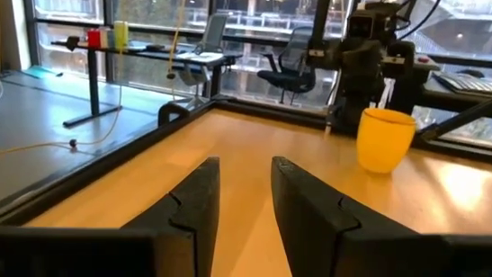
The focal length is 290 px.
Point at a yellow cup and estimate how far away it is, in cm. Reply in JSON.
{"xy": [385, 134], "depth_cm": 49.6}
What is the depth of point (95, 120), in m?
2.95
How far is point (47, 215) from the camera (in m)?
0.36
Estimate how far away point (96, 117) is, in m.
3.05
